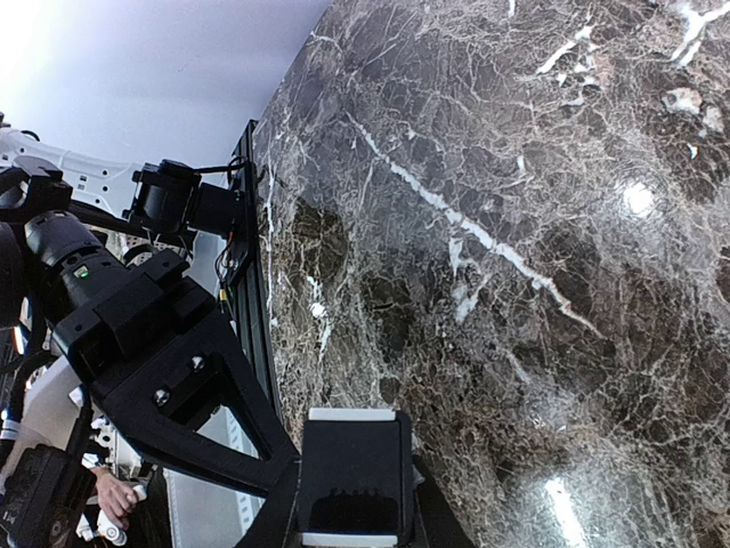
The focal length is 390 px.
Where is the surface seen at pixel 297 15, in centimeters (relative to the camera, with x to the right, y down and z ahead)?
(-8.4, -38.3, 48.6)

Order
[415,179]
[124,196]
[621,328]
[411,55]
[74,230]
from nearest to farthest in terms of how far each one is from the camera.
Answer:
1. [621,328]
2. [74,230]
3. [415,179]
4. [411,55]
5. [124,196]

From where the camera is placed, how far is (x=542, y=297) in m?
0.148

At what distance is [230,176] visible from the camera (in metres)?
0.554

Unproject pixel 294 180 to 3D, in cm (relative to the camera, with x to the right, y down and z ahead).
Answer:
(-6.1, -9.6, 38.7)

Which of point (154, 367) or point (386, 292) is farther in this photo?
point (386, 292)

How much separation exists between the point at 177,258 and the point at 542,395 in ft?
0.520

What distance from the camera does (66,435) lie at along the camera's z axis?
0.128 meters

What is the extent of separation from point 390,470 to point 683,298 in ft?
0.367

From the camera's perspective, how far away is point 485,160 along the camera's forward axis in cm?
18.7

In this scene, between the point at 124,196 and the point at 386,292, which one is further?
the point at 124,196

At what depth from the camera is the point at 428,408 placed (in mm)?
185

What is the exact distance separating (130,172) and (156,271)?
1.045 feet

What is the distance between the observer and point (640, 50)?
119 mm

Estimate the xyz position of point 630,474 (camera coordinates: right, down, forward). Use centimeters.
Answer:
(9.5, 6.8, 9.9)

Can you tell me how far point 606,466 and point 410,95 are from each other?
0.248 m

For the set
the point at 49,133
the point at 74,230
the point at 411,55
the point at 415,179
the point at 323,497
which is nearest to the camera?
the point at 323,497

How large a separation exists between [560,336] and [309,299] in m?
0.205

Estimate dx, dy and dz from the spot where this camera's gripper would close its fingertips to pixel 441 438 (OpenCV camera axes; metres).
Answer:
(0.042, 0.026, 0.079)

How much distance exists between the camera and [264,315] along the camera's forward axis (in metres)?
0.378

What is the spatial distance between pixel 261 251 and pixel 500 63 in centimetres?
31.1

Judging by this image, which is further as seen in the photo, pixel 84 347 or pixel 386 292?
pixel 386 292

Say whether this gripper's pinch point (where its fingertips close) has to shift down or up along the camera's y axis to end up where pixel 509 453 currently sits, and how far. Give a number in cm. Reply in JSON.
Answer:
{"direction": "down", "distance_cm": 2.2}

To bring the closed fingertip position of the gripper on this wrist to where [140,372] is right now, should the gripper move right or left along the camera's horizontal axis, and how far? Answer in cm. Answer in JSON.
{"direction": "left", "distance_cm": 8.3}

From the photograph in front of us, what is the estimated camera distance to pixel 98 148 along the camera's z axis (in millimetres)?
580

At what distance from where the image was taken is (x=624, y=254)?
0.396ft

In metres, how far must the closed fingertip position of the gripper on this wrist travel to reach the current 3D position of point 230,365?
0.082
